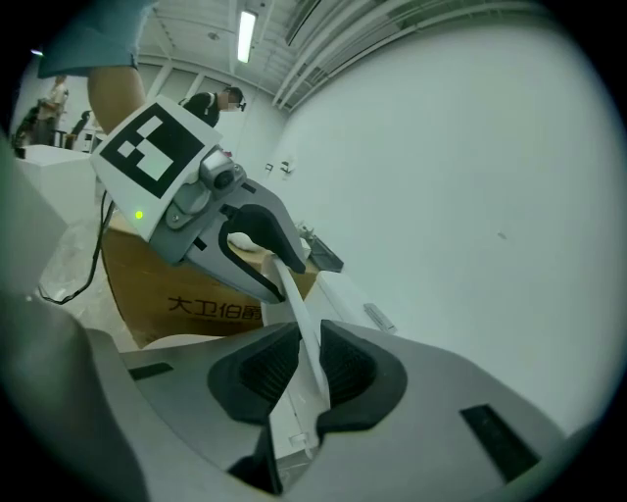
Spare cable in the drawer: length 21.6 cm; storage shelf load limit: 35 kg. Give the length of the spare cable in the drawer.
21.6 cm
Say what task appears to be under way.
Handling a thin item with two grippers
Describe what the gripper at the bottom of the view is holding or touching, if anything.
It is holding a thin, flat, whitish object between its black fingers.
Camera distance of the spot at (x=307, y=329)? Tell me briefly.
Around 0.109m.
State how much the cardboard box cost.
Can't tell from the photo
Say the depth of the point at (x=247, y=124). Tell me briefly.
Around 2.383m.
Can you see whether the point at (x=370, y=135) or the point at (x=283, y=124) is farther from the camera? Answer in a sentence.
The point at (x=283, y=124), it's more distant.
